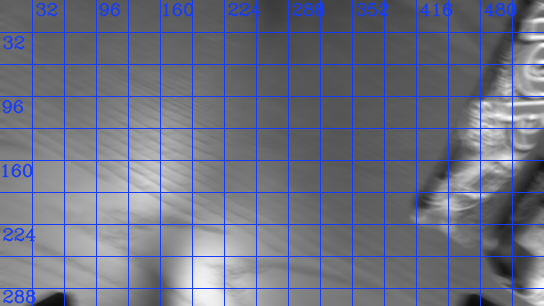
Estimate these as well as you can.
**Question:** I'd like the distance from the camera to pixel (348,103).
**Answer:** 264 mm.

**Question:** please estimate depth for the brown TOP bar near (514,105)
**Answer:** 254 mm.

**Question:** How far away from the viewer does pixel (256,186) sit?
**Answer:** 277 mm.

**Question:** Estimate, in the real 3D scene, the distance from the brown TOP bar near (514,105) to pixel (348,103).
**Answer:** 104 mm.

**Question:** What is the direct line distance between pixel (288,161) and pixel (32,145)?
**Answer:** 172 mm.

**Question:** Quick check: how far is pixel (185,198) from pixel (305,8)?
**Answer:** 147 mm.

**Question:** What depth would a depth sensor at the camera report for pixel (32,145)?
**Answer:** 260 mm.

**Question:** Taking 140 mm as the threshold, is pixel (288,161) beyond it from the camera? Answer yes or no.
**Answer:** Yes.

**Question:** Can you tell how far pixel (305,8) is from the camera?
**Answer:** 246 mm.

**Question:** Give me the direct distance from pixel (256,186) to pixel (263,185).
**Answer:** 4 mm.

